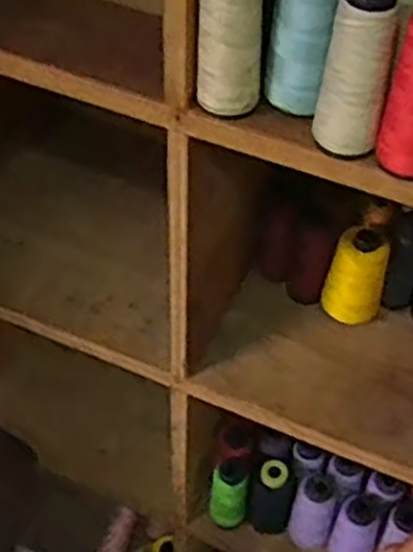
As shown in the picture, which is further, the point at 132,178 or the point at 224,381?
the point at 132,178

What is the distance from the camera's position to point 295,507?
3.088 ft

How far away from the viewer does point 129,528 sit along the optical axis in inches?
48.99

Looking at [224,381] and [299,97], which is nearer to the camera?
[299,97]

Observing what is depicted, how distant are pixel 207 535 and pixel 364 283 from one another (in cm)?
43.0

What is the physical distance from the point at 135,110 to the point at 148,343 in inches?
11.98

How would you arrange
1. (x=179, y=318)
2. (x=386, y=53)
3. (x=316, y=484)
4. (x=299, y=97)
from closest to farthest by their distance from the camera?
(x=386, y=53), (x=299, y=97), (x=179, y=318), (x=316, y=484)

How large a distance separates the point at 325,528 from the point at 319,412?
24.2cm

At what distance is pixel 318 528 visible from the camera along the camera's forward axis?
938mm

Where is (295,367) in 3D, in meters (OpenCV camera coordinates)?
(0.090, 0.092, 0.796)

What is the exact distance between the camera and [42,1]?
635mm

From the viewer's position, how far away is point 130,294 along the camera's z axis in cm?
86.2

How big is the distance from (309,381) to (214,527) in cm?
31.5

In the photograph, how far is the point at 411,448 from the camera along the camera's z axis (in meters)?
0.734

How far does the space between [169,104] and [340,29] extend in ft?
0.478

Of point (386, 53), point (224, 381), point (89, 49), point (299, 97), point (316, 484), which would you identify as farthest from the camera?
point (316, 484)

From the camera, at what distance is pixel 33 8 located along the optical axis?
2.055ft

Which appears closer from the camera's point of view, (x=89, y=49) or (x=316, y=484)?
(x=89, y=49)

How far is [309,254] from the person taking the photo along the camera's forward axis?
2.705 ft

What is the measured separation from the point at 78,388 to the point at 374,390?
1.426 feet

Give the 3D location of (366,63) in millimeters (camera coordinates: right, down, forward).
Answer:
(96, -128, 461)

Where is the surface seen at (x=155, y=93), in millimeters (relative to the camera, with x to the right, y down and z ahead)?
(-36, -129, 551)

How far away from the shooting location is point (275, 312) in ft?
2.743
